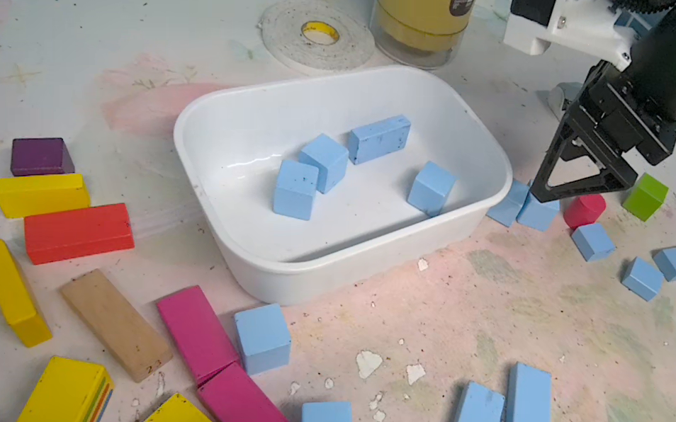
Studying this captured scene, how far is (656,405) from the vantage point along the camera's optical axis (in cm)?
33.7

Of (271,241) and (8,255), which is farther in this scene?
(271,241)

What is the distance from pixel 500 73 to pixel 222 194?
37.4 centimetres

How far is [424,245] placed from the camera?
37.8 cm

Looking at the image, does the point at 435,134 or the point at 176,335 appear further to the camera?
the point at 435,134

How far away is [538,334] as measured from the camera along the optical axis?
1.191 feet

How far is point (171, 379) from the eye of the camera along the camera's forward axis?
314 millimetres

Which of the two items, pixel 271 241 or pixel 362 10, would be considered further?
pixel 362 10

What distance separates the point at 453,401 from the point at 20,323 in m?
0.269

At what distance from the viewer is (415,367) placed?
0.335 metres

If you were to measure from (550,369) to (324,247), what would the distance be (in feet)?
0.665

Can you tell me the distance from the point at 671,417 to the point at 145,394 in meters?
0.389

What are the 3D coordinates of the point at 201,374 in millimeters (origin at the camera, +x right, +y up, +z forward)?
(-81, -96, 305)

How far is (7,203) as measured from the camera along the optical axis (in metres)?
0.365

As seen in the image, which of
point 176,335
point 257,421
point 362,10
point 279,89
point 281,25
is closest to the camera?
point 257,421

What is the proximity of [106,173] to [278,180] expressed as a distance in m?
0.130

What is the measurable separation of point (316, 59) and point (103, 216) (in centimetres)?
26.0

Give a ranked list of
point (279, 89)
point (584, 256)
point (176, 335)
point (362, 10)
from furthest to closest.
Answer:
point (362, 10), point (584, 256), point (279, 89), point (176, 335)

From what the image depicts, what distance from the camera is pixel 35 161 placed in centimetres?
37.4

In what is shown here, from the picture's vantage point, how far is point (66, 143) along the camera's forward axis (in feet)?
1.383

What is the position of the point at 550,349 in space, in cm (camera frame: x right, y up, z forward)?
(17.4, -10.7, 35.7)

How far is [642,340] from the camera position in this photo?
37.3cm

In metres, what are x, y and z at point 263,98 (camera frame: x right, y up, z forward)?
(-0.052, 0.078, 0.391)
